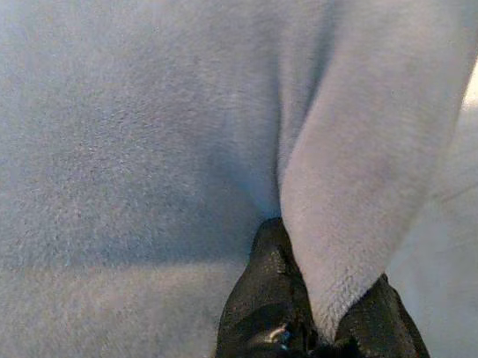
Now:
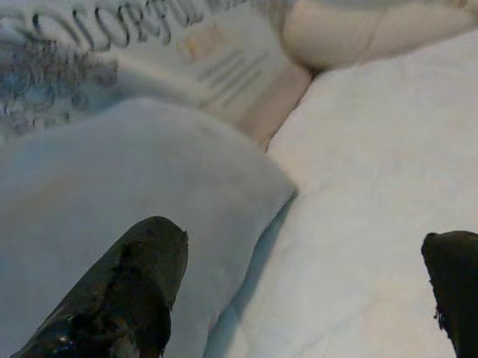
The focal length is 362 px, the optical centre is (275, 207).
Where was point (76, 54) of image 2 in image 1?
out of view
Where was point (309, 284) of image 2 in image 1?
hidden
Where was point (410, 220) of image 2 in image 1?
hidden
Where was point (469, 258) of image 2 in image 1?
on the gripper
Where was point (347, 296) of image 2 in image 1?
hidden
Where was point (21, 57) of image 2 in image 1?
out of view
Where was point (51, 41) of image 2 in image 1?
out of view
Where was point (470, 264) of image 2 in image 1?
on the gripper
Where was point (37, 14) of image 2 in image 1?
out of view
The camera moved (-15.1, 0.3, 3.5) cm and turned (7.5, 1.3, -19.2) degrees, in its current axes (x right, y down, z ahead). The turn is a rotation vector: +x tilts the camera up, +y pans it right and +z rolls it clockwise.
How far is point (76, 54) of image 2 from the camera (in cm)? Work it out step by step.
Match in image 1: out of view, so can't triangulate
Estimated depth ≈ 42.3 cm
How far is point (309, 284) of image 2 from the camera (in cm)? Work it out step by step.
Match in image 1: hidden, so can't triangulate
Estimated depth ≈ 34.6 cm
